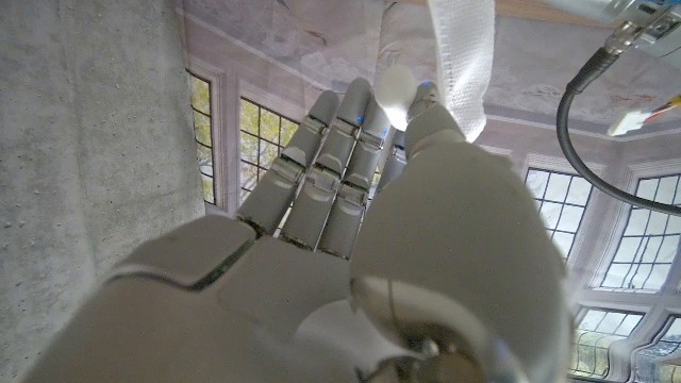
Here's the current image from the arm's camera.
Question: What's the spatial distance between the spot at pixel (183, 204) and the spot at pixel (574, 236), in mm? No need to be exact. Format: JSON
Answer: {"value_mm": 1152}

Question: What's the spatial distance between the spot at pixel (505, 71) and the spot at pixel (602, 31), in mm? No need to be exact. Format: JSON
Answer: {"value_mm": 230}

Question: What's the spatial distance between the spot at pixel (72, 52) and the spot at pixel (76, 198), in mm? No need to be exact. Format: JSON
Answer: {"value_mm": 260}

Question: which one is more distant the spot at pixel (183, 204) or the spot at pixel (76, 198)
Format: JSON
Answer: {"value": "spot at pixel (183, 204)"}

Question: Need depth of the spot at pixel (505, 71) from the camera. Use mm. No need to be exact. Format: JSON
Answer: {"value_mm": 549}

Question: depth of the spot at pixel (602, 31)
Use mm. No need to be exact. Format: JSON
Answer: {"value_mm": 541}

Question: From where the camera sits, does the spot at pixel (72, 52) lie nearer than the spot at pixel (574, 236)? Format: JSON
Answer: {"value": true}

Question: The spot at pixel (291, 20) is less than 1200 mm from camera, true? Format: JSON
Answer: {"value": true}

